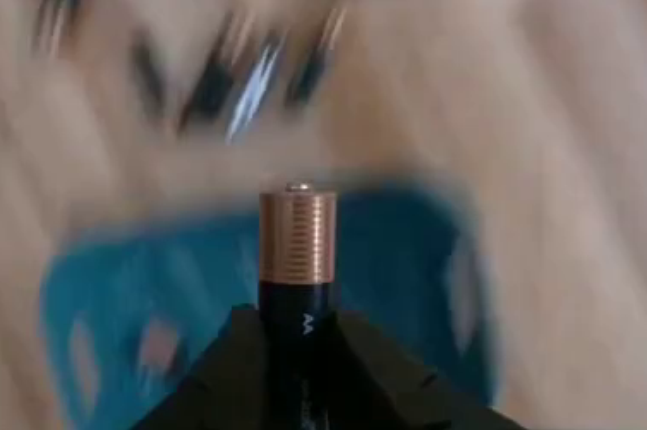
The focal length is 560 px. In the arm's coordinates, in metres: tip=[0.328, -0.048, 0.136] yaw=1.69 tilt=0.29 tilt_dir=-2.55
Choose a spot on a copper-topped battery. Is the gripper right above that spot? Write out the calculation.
Copper-topped battery: at (296, 257)
Where the gripper would land: (295, 331)
Offset right in the picture: about 0.000 m
Offset up in the picture: about 0.016 m
Picture right, in the arm's axes = (cos(yaw), sin(yaw)) = (cos(1.69), sin(1.69)) = (-0.119, 0.993)
Picture up, in the arm's axes = (-sin(yaw), cos(yaw)) = (-0.993, -0.119)
Move = offset right * picture right + offset up * picture up = 0.000 * (-0.119, 0.993) + 0.016 * (-0.993, -0.119) = (-0.016, -0.002) m
Goal = tip + move = (0.328, -0.048) + (-0.016, -0.002) = (0.312, -0.050) m
Length of the move = sqrt((-0.016)^2 + (-0.002)^2) = 0.016 m
Lined up (within 0.02 m)? 0.016 < 0.02, so yes
